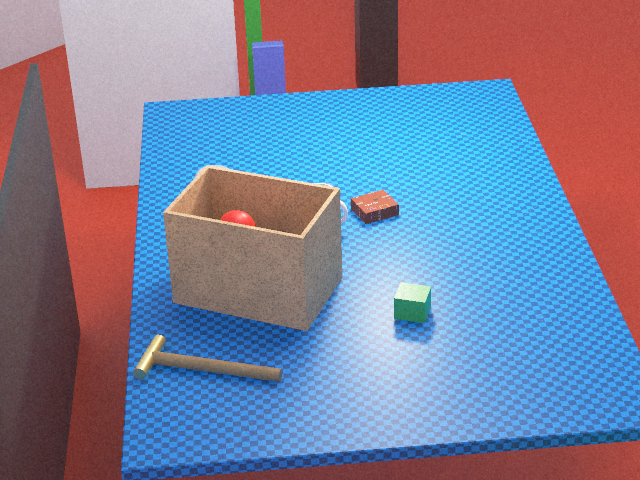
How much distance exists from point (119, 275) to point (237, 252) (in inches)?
64.51

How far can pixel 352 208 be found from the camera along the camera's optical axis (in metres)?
3.03

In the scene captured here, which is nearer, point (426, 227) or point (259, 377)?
point (259, 377)

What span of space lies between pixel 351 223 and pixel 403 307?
0.39 meters

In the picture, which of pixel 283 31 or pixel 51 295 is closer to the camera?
pixel 51 295

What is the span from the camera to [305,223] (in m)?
2.76

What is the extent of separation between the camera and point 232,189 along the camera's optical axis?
109.52 inches

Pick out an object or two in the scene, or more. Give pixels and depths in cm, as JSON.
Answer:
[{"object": "block", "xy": [412, 302], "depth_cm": 264.3}, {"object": "hammer", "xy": [199, 364], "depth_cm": 253.8}]

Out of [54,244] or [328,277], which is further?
[54,244]

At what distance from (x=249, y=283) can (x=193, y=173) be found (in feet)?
2.08

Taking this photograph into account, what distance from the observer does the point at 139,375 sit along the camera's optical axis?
8.306 feet

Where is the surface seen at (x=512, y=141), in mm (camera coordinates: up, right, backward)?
(245, 478, -3290)

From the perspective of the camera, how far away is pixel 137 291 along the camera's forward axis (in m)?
2.79

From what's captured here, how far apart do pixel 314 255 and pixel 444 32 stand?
324.8 cm

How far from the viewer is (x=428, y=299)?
2.67 m

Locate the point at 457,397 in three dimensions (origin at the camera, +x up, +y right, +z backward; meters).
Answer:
(-0.293, 0.256, -2.463)

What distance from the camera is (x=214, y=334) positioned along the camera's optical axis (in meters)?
2.65

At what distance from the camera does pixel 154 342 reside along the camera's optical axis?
2.59 meters
